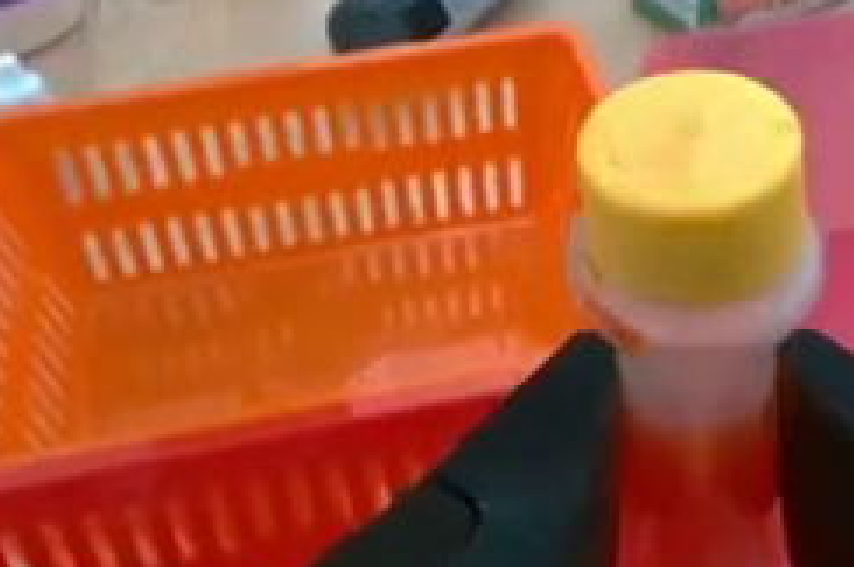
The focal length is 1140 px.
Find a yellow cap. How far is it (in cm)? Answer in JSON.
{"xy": [691, 141], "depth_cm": 9.1}
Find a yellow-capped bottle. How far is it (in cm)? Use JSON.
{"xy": [698, 260], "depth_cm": 8.8}
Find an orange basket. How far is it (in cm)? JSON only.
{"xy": [246, 246], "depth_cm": 30.3}
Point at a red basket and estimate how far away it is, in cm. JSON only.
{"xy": [169, 523], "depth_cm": 20.4}
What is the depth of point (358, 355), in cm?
28.5
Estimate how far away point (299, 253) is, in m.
0.31
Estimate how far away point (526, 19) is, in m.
0.41
